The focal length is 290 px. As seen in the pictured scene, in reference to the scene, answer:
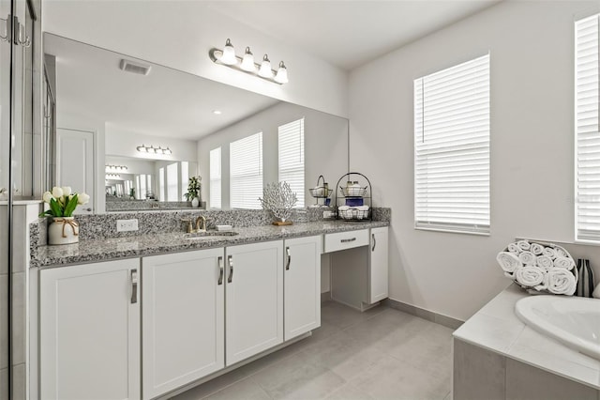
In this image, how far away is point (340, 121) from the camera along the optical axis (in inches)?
126

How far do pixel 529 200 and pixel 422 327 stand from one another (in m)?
1.30

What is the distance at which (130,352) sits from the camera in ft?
4.48

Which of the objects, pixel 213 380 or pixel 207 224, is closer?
pixel 213 380

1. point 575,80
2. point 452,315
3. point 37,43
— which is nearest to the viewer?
point 37,43

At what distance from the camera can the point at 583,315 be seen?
151 cm

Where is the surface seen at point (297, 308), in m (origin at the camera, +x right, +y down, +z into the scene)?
(-0.02, 0.78, 2.07)

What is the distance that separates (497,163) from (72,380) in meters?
2.84

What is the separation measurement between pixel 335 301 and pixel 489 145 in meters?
2.07

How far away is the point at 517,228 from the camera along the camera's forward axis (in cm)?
209

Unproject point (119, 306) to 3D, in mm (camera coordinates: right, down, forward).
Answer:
(-837, 493, 1333)

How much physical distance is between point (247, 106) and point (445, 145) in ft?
5.70

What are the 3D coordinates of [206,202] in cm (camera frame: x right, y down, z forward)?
(-73, 2, 226)

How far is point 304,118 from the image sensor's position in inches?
113

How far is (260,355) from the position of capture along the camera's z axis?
1934mm

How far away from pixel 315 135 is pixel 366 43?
0.96m

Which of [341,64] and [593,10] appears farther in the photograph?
[341,64]

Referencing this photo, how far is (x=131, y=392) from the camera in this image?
4.48ft

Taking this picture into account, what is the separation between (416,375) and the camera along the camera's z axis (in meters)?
1.80

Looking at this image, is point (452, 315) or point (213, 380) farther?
point (452, 315)

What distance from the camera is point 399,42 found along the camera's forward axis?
2.68 metres

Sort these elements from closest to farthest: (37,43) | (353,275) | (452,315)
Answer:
1. (37,43)
2. (452,315)
3. (353,275)

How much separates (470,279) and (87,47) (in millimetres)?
3113
